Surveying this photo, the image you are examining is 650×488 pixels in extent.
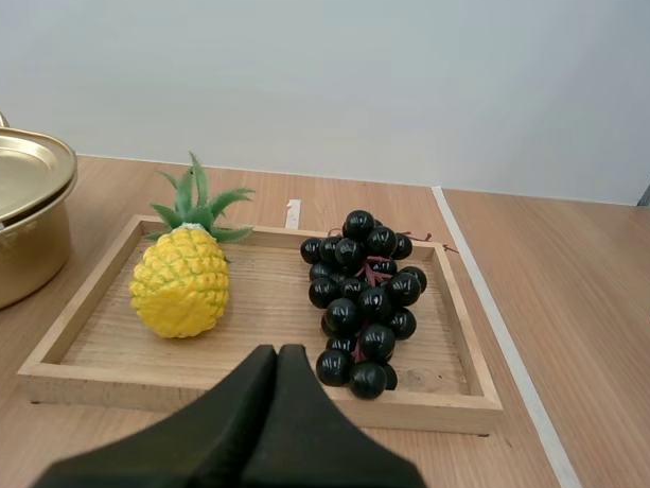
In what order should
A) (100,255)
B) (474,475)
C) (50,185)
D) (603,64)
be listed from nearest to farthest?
(474,475) < (50,185) < (100,255) < (603,64)

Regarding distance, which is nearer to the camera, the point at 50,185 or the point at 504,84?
the point at 50,185

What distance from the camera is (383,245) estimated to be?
0.890ft

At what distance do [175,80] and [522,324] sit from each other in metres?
0.395

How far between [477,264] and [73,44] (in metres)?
0.439

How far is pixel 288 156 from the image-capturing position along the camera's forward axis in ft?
1.537

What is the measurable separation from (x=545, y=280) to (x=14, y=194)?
1.353ft

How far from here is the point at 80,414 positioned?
221mm

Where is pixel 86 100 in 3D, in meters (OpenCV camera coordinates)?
(-0.251, -0.151, 0.432)

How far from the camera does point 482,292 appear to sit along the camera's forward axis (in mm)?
340

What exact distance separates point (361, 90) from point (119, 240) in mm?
273

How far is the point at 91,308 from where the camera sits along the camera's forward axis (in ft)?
0.878

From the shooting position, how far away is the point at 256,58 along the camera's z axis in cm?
40.7

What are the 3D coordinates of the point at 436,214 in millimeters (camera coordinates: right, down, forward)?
(118, -31, 437)

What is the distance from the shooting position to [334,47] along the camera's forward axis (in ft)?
1.316

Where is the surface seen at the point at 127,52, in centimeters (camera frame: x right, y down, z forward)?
(-19.4, -18.8, 40.4)

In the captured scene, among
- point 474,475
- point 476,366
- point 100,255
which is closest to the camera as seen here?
point 474,475

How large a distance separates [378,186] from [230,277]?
23.2 centimetres

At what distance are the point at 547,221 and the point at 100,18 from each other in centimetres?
49.8

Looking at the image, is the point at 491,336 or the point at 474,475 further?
the point at 491,336

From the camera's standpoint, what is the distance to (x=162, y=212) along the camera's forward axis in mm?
288

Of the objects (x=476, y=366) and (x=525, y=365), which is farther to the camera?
(x=525, y=365)

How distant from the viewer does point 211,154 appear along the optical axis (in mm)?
468
